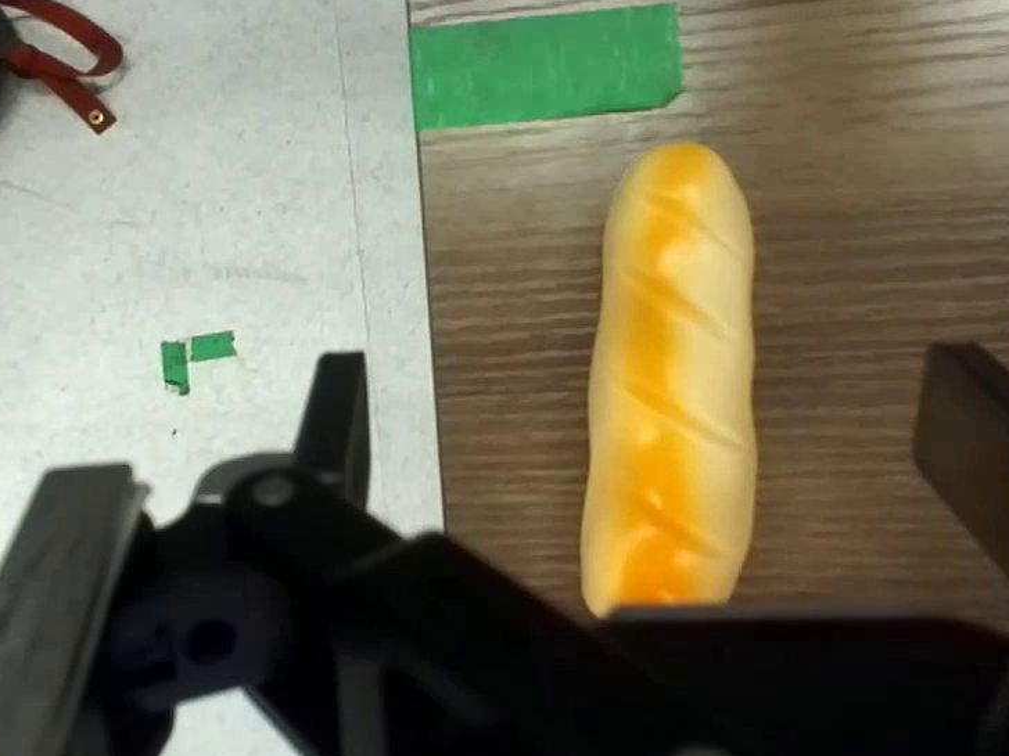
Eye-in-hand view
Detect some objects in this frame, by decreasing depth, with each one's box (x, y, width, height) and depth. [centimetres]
- green tape strip: [161, 341, 29, 55], 97.6 cm
- green tape strip: [188, 331, 48, 32], 97.2 cm
- green tape strip: [410, 6, 273, 126], 23.4 cm
- toy bread baguette: [581, 144, 176, 472], 19.2 cm

